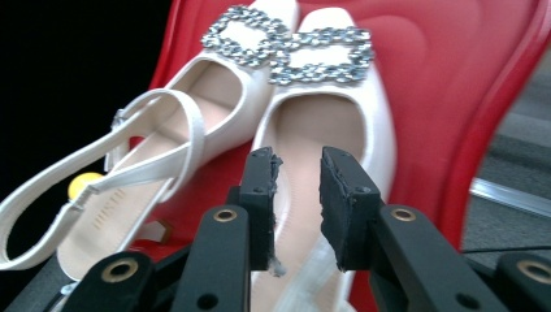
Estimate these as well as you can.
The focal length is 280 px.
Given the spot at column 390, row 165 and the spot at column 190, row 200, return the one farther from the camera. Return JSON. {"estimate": "spot at column 190, row 200"}
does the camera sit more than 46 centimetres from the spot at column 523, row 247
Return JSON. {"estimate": true}
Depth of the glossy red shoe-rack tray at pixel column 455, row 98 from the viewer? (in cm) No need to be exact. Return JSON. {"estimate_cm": 16}
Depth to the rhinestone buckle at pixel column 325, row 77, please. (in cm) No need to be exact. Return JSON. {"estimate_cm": 17}
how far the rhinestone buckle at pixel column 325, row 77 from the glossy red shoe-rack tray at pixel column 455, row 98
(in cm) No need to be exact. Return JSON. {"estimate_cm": 8}
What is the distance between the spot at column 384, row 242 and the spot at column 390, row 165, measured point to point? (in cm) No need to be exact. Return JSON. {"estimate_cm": 11}
